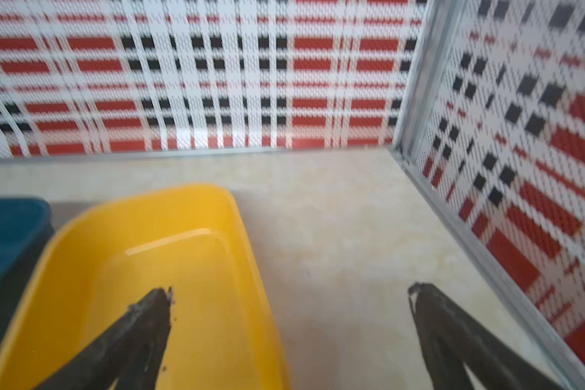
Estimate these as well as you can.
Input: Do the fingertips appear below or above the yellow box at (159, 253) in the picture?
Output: below
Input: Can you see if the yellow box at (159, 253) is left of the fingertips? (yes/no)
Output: yes
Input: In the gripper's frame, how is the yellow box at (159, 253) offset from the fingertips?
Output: left 0.152m, down 0.133m and forward 0.158m
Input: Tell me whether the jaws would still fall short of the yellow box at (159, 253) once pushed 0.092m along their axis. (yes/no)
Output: yes
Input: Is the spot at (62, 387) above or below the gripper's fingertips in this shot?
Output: below
